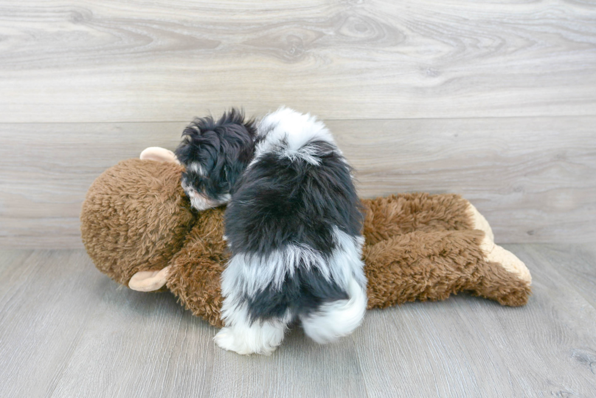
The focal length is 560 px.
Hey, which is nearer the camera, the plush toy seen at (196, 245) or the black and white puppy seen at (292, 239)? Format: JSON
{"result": "black and white puppy"}
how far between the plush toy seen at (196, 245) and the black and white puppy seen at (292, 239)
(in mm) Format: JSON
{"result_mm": 154}
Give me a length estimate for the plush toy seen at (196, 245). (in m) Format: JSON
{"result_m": 0.568}
